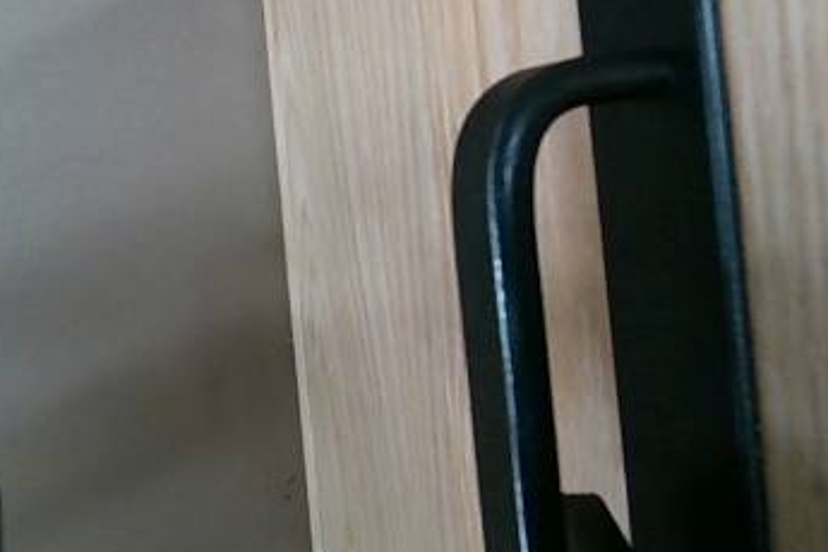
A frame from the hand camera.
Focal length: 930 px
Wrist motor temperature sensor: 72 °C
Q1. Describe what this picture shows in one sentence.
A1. A close-up of a black handle on a black backing strip, against light wood with a plain greyish surface to the left.

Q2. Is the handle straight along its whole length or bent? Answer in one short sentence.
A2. The handle is bent at its top end.

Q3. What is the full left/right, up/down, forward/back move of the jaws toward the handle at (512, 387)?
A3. 0.037 meters to the right; 0.026 meters up; 0.030 meters back

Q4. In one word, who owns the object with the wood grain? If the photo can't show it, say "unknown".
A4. Unknown

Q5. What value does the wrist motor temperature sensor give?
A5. 72 °C

